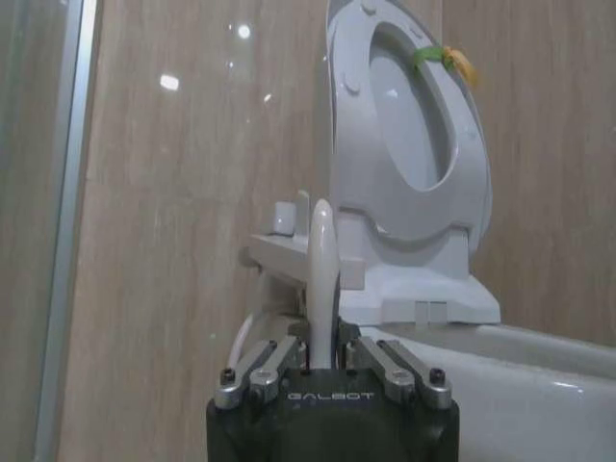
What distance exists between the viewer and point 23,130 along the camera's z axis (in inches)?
22.27

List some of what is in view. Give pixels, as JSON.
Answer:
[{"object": "handle", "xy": [321, 279]}]

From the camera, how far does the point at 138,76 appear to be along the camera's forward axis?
0.68 meters

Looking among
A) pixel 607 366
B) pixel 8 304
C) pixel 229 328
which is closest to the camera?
pixel 607 366

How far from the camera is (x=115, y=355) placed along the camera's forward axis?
0.62 m

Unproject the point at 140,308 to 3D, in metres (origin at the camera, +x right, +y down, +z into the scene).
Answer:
(-0.356, 0.121, 0.646)

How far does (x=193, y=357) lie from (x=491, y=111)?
1032 mm

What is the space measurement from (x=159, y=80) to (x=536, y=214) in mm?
1000

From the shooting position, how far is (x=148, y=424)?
0.65m

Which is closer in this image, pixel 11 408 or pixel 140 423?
pixel 11 408

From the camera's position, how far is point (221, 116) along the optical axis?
0.76m

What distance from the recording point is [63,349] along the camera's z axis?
0.57 meters

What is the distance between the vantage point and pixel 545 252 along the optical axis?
814 mm

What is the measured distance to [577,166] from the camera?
0.76m

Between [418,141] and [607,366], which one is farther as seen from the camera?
[418,141]

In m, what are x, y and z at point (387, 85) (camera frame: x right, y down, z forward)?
(0.175, -0.249, 0.703)

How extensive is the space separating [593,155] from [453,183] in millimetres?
413

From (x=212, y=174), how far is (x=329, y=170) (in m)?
0.35
